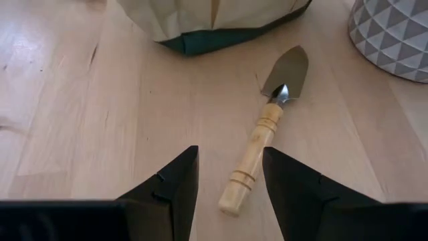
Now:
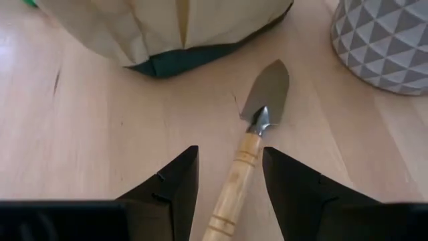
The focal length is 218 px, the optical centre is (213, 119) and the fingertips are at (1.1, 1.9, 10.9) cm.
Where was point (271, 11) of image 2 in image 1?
[293, 2]
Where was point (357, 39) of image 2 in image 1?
[374, 26]
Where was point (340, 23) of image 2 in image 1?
[358, 13]
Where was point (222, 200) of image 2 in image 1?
[243, 157]
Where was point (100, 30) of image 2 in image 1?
[143, 3]
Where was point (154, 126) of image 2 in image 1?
[180, 97]
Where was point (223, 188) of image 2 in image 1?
[245, 147]
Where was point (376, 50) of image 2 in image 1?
[392, 35]
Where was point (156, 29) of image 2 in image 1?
[190, 7]
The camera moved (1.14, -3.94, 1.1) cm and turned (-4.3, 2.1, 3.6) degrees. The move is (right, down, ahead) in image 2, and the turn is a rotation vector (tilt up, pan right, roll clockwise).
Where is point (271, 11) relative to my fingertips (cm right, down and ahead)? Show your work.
In image 1: (293, 2)
Lens distortion: small
Corrected for the turn = (293, 2) rotated by (4.3, -2.1, -3.6) degrees = (279, -23)
Shift in y = -23 - 11 = -34 px
Pixels from centre = -23 - 119 = -142 px
Depth = (focal length * move down - pixels from centre * move ahead) / shift = (218 * (-3.94) - (-142) * 1.1) / (-34) = (-858.92 - (-156.2)) / (-34) = -702.72 / (-34) = 20.7 cm
Right of the camera = (x - centre x) * depth / focal length = (271 - 213) * 20.7 / 218 = 5.5 cm
Down from the camera = (y - centre y) * depth / focal length = (11 - 119) * 20.7 / 218 = -10.3 cm
Offset = (right, down, depth) - fingertips = (5.5, -10.3, 20.7) - (1.1, 1.9, 10.9) = (4.4, -12.2, 9.8) cm
Between the fingers? no
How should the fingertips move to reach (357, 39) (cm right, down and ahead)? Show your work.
In image 1: (374, 26)
Lens distortion: small
Corrected for the turn = (374, 26) rotated by (4.3, -2.1, -3.6) degrees = (361, -1)
Shift in y = -1 - 39 = -40 px
Pixels from centre = -1 - 119 = -120 px
Depth = (focal length * move down - pixels from centre * move ahead) / shift = (218 * (-3.94) - (-120) * 1.1) / (-40) = (-858.92 - (-132)) / (-40) = -726.92 / (-40) = 18.2 cm
Right of the camera: about 12.2 cm
Down from the camera: about -6.7 cm
Offset = (right, down, depth) - fingertips = (12.2, -6.7, 18.2) - (1.1, 1.9, 10.9) = (11.1, -8.6, 7.3) cm
Between the fingers? no
